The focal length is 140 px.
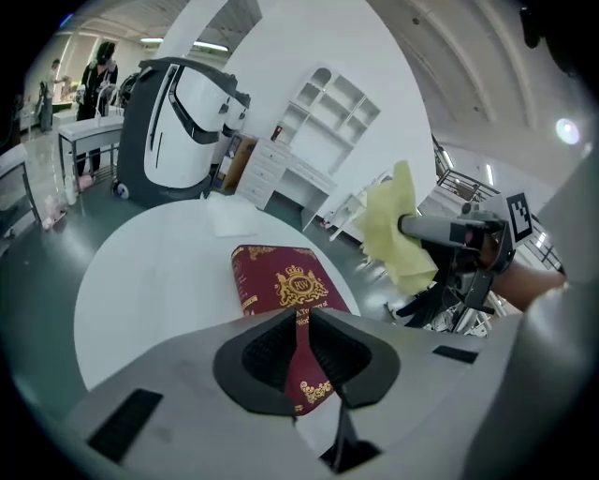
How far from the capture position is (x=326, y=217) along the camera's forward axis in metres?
2.421

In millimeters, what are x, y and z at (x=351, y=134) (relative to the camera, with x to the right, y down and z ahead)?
(671, -1437, 1617)

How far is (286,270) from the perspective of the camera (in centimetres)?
22.0

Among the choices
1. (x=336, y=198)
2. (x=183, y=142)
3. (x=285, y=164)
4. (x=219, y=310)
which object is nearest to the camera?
(x=219, y=310)

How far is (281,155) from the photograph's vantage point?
133.4 cm

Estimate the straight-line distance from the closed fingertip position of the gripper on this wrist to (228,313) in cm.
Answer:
12.7

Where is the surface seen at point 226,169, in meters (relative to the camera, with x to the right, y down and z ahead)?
(-0.815, -0.755, 1.320)

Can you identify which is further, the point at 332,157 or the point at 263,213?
the point at 332,157

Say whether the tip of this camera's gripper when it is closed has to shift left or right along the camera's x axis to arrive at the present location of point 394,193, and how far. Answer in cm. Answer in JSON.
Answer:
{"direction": "right", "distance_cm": 10.7}

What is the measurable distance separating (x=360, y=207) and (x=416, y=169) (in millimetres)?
1416

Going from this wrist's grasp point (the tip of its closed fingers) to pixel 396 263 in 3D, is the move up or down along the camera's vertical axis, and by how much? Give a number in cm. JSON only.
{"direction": "up", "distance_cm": 2.3}

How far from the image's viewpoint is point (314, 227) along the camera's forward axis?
223.6 centimetres

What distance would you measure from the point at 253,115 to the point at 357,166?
5.284 feet

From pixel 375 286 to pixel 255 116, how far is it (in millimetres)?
2970

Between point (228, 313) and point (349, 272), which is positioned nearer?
point (228, 313)

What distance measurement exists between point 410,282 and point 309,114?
1974 mm

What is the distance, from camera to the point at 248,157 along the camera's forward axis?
1.482 metres

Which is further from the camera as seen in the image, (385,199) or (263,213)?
(263,213)

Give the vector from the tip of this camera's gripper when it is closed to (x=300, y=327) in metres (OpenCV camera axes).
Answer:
(-0.010, 0.059, 0.053)

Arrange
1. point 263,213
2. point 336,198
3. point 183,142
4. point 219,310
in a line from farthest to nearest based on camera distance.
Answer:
point 336,198 > point 183,142 > point 263,213 > point 219,310

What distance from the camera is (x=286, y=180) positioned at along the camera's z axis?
205.4cm

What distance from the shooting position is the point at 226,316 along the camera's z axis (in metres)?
0.159

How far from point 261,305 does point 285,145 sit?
1.582 meters

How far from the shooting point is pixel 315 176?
149.7cm

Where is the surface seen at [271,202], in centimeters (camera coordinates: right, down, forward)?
(-44.3, -55.0, 200.6)

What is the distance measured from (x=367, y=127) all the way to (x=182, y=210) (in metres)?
2.185

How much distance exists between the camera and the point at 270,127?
1.529 metres
